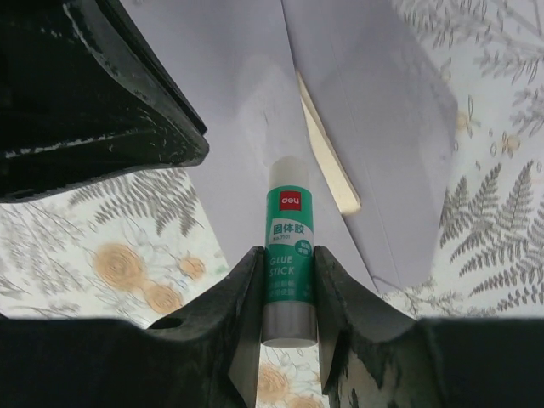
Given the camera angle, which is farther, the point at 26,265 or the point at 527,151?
the point at 26,265

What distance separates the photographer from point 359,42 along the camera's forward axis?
7.92 inches

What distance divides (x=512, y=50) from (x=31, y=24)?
0.705 feet

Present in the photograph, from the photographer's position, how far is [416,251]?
23.7cm

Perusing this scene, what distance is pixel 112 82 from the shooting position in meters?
0.113

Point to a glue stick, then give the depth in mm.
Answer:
(291, 223), 140 mm

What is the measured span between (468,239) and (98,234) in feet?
0.839

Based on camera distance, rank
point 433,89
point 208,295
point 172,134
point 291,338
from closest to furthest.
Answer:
point 208,295, point 291,338, point 172,134, point 433,89

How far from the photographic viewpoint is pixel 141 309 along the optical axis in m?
0.290

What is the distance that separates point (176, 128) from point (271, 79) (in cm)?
9.2

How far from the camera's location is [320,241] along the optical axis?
24.5 centimetres

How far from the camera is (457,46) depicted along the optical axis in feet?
0.635

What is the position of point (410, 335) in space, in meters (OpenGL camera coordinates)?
(0.015, -0.014, -0.038)

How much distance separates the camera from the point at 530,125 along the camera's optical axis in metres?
0.200

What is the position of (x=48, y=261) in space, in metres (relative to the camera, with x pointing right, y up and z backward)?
(-0.171, -0.044, -0.288)

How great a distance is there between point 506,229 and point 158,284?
0.798 feet

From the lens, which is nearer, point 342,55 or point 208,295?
point 208,295

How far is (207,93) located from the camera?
224mm
